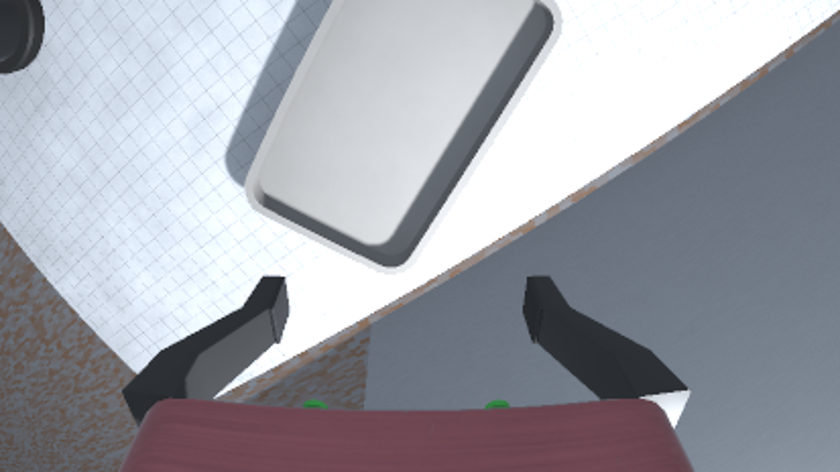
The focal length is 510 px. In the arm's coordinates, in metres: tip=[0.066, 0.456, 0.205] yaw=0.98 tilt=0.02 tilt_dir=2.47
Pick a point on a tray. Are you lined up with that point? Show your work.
Tray: at (401, 94)
Spot straight below the gripper: (406, 104)
Offset right in the picture ≈ -0.003 m
Offset up in the picture ≈ 0.009 m
Picture right, in the arm's axes = (cos(yaw), sin(yaw)) = (cos(0.98), sin(0.98)) = (0.557, 0.830)
Picture up, in the arm's axes = (-sin(yaw), cos(yaw)) = (-0.830, 0.557)
Move = offset right × picture right + offset up × picture up = -0.003 × (0.557, 0.830) + 0.009 × (-0.830, 0.557) = (-0.009, 0.003) m
Goal = tip + move = (0.066, 0.456) + (-0.009, 0.003) = (0.057, 0.459) m
Distance to move = √((-0.009)² + 0.003²) = 0.009 m
Lined up (within 0.02 m)? 0.009 < 0.02, so yes
